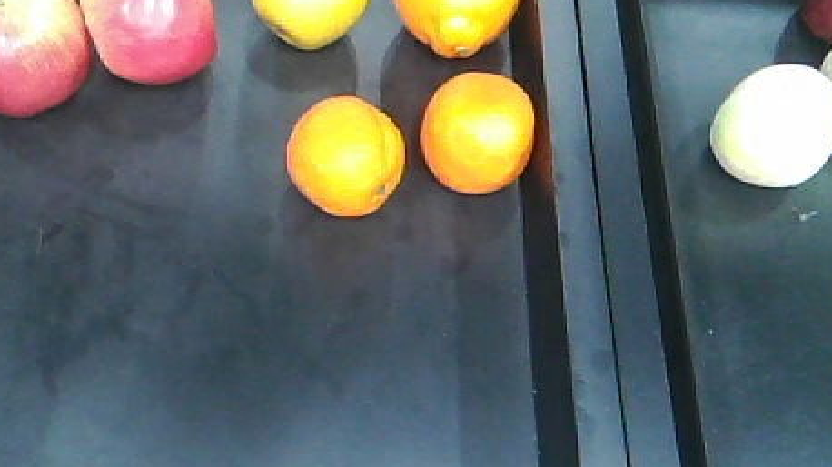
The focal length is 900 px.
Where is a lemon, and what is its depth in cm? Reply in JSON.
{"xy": [776, 124], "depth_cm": 57.3}
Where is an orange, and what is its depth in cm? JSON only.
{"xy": [346, 148], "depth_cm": 54.6}
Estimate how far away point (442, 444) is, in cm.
53.1
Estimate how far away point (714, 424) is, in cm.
53.3
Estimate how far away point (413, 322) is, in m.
0.566
